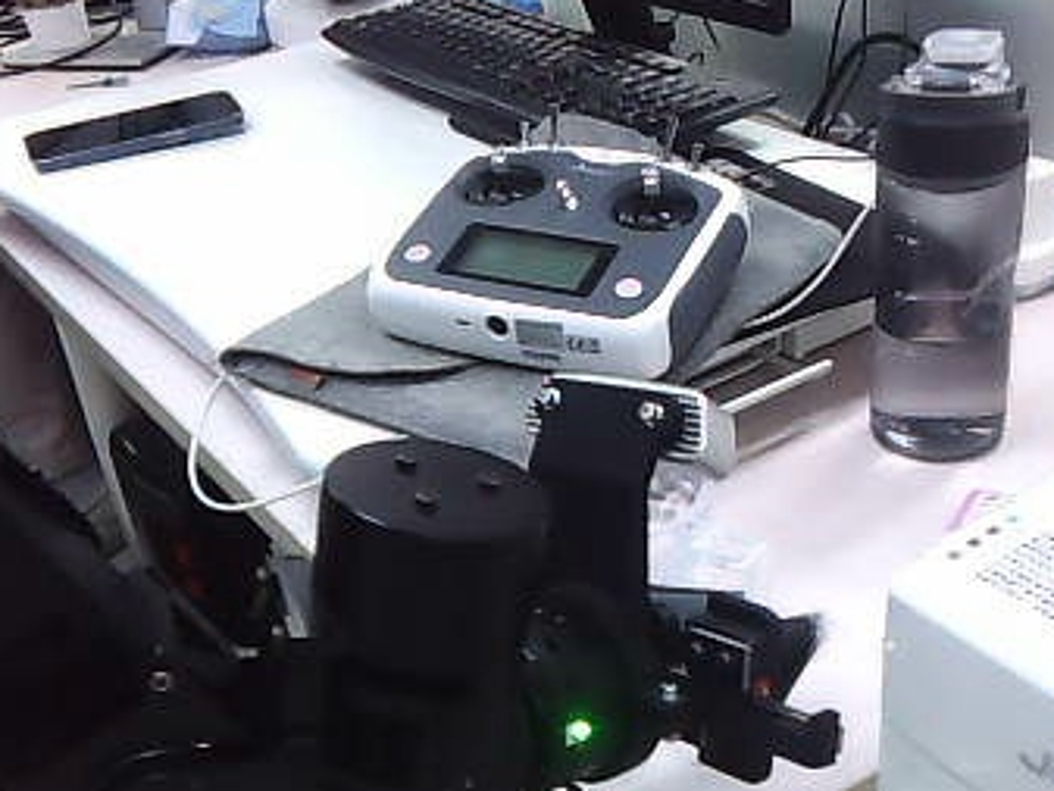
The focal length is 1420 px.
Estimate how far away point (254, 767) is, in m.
0.372
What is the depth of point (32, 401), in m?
1.982
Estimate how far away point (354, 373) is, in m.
0.721
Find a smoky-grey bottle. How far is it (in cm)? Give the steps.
Position in the image: (942, 254)
Opposite edges: (931, 461), (962, 25)
Size in pixels = √((962 − 931)² + (461 − 25)²) = 437 px
Actual size ≈ 21.1 cm
Distance from the camera = focal length × actual size / size in pixels = 1420 × 21.1 / 437 = 68.6 cm
